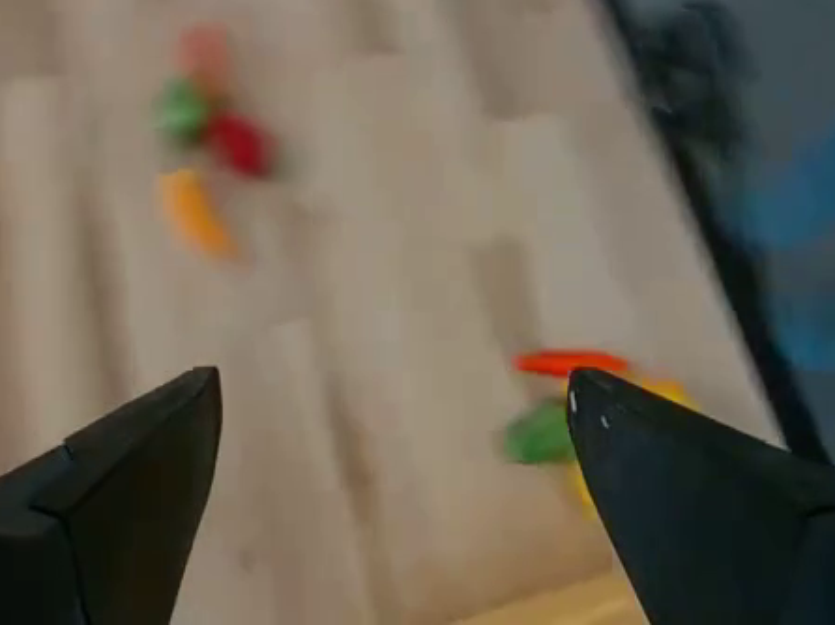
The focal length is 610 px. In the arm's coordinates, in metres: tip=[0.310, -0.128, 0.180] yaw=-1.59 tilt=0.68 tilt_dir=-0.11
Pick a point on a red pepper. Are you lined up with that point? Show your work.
Red pepper: pixel (553, 362)
Spot straight below the gripper: (341, 460)
Error right in the image: about 0.108 m
Error up in the image: about 0.048 m
Image right, in the arm's axes = (cos(yaw), sin(yaw)) = (cos(-1.59), sin(-1.59)) = (-0.019, -1.000)
Image up, in the arm's axes = (-sin(yaw), cos(yaw)) = (1.000, -0.019)
Move = error right * image right + error up * image up = 0.108 * (-0.019, -1.000) + 0.048 * (1.000, -0.019) = (0.046, -0.109) m
New position = tip + move = (0.310, -0.128) + (0.046, -0.109) = (0.356, -0.237) m
Length of the move = sqrt(0.046^2 + (-0.109)^2) = 0.118 m
Lined up (within 0.02 m)? 0.118 >= 0.02, so no
